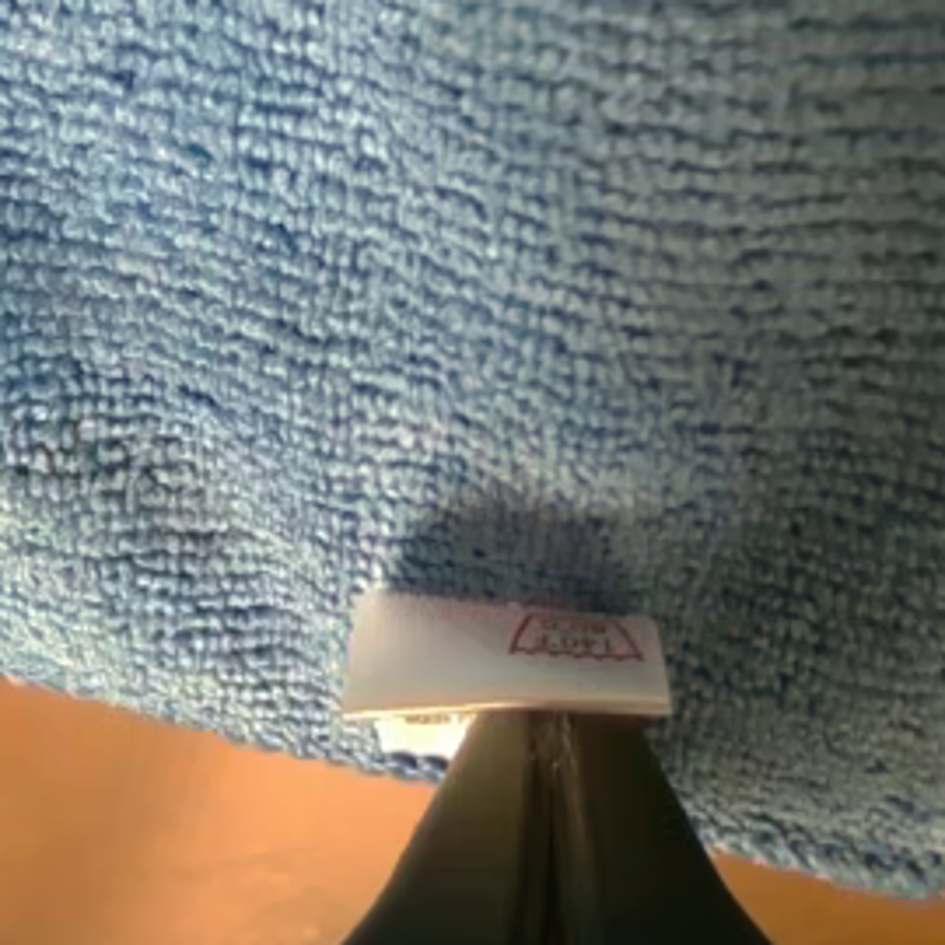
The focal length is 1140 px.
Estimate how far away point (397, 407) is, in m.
0.082
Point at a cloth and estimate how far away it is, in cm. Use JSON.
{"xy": [225, 173], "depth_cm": 7.7}
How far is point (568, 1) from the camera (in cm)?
6.6
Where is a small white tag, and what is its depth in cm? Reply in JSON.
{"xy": [446, 656], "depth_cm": 8.7}
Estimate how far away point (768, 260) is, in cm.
7.2
